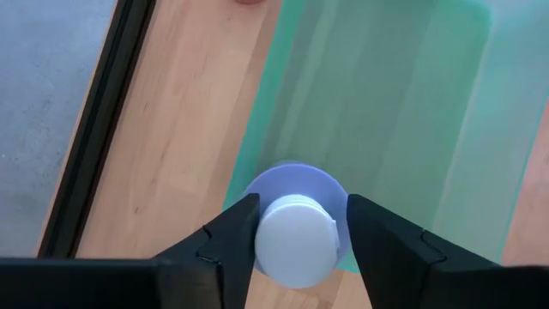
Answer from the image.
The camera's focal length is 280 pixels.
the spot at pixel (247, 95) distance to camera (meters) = 0.25
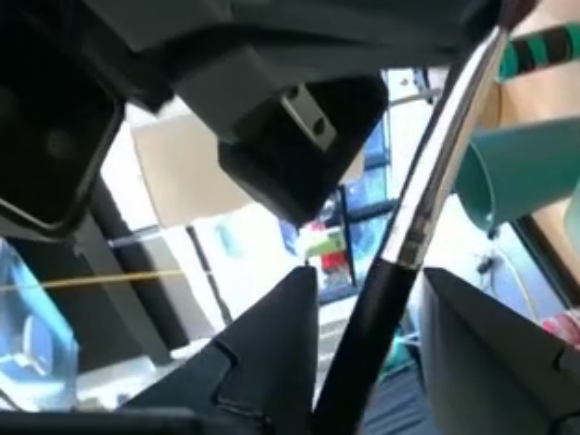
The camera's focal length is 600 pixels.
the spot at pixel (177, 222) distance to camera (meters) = 0.70
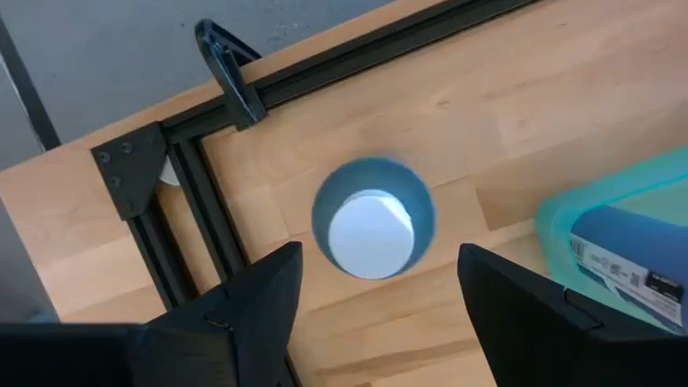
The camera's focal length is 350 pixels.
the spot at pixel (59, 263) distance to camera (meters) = 0.31
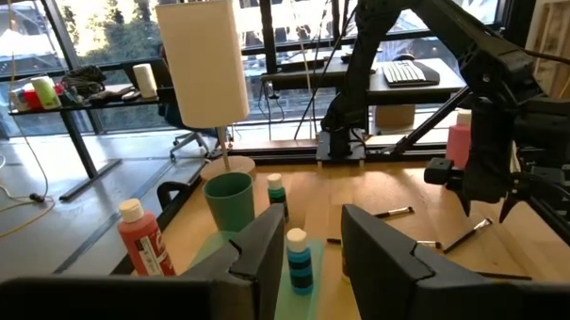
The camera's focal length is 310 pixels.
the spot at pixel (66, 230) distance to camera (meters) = 2.15
